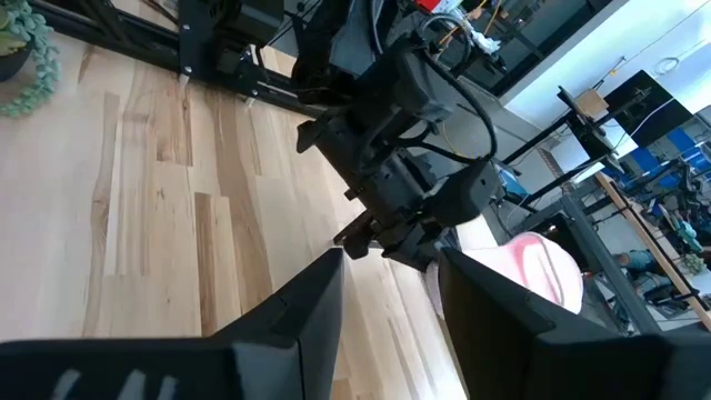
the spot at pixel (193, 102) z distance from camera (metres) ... 0.54
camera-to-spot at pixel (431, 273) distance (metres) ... 0.38
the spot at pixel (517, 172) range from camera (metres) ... 3.72
